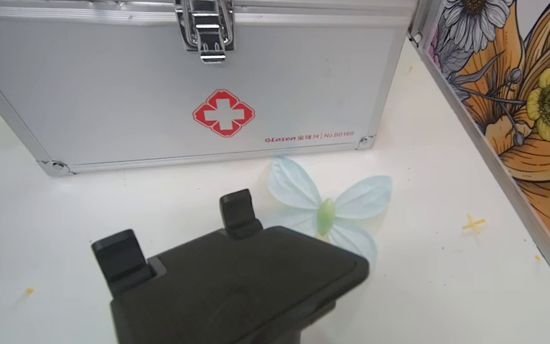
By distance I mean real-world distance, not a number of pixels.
Pixel (x=404, y=21) and pixel (x=290, y=176) sit about 13.5 cm from each other.
The straight-line distance between pixel (x=374, y=235) and pixel (x=272, y=39) is 14.6 cm.
The 3D distance between pixel (x=284, y=197) and pixel (x=500, y=211) comes to 18.5 cm.
Measured from the camera, pixel (x=272, y=39) is 21.1 cm away.
The distance between the lens and pixel (x=374, y=235) is 24.0 cm.
Comparing pixel (x=284, y=197) and pixel (x=404, y=21), the smaller distance from the camera belongs to pixel (x=404, y=21).
The estimated depth of pixel (x=500, y=211) from the camera is 25.2 cm.
